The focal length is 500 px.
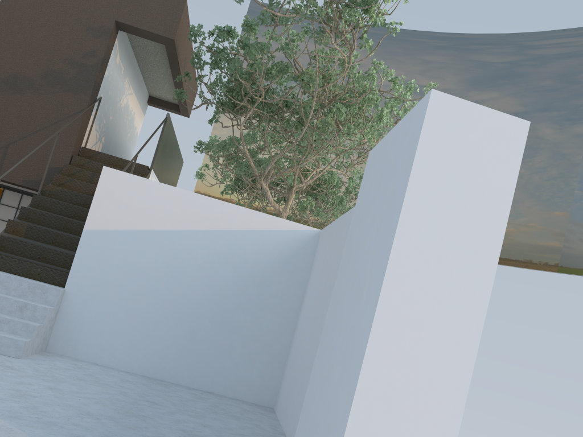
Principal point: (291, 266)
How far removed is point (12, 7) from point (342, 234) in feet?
22.9

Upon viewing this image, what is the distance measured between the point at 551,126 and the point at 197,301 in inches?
640

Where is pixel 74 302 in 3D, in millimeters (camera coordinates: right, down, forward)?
(-2502, 421, 5806)

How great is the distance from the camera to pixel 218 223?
6086mm

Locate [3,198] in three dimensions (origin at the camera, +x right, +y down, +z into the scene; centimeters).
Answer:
(-489, -115, 854)

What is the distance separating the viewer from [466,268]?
2203 millimetres

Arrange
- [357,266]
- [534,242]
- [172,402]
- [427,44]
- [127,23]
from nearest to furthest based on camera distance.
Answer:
[357,266] → [172,402] → [127,23] → [534,242] → [427,44]

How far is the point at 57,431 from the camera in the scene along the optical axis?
10.6 ft

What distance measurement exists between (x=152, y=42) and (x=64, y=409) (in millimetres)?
7347

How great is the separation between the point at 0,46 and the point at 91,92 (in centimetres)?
154

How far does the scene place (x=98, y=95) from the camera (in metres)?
8.41

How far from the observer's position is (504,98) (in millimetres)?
18623

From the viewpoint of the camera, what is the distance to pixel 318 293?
17.1ft

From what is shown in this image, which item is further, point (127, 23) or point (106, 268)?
point (127, 23)

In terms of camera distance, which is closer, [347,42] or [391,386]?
[391,386]

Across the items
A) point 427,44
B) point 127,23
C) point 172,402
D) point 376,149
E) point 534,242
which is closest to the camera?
point 376,149

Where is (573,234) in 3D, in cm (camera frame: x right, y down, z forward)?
(911, -103, 1623)

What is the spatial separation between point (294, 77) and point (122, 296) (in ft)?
13.8

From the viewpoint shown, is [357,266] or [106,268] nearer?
[357,266]

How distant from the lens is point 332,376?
2.54 meters

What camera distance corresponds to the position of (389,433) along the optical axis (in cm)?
211

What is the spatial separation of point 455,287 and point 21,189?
8.24m

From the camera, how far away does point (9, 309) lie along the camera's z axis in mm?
5370
